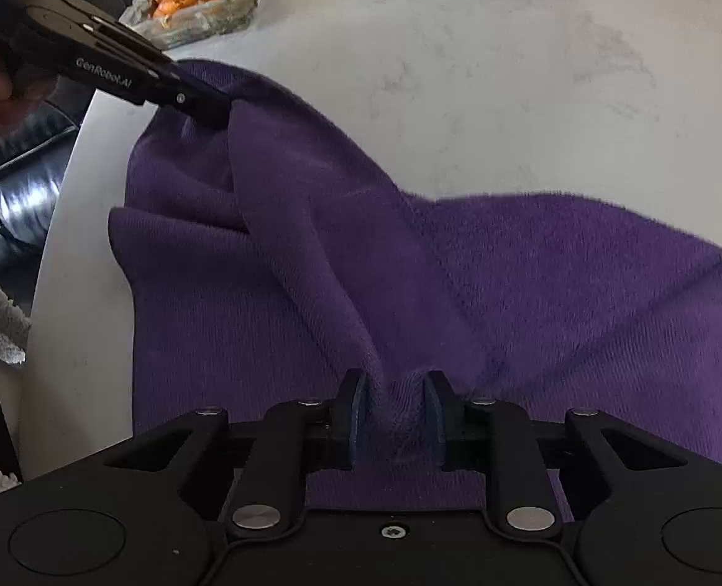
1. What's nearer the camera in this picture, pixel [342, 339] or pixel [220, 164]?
Pixel [342, 339]
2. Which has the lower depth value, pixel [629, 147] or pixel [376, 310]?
Pixel [376, 310]
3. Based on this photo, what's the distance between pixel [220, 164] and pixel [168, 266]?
6.7 centimetres
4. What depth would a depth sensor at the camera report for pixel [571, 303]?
18.9 centimetres
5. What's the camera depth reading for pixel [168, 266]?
22.8 centimetres
